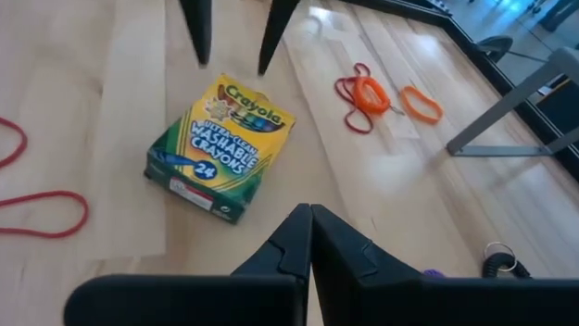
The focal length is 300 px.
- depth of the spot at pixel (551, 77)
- 25.7 centimeters.
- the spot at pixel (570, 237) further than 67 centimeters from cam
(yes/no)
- No.
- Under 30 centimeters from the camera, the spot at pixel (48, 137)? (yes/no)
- Yes.
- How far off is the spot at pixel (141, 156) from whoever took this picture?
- 21.3 centimeters.
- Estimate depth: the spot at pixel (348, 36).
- 44.1 centimeters.
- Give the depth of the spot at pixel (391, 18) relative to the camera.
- 54.6 centimeters.
